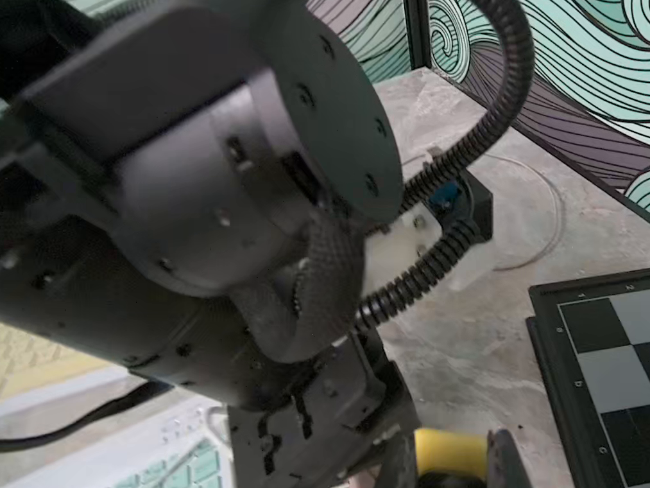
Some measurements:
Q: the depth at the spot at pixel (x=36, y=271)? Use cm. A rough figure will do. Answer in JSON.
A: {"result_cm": 14}
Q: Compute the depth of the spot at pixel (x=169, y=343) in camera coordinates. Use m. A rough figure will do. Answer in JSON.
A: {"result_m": 0.17}
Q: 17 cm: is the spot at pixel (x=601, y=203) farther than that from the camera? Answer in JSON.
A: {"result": true}
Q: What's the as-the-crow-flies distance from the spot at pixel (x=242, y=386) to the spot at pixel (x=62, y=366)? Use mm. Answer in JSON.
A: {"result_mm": 311}
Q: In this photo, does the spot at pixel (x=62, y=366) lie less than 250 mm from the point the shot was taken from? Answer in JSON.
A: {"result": false}
